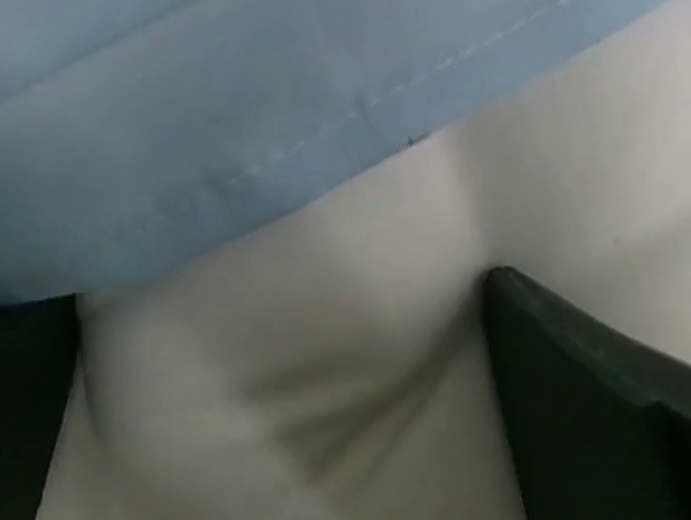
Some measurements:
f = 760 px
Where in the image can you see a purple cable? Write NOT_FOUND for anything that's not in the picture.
NOT_FOUND

Find the puckered white pillow. Give the pixel, then the depth in mm. Write NOT_FOUND for anything that's not in the picture.
(305, 397), 134mm

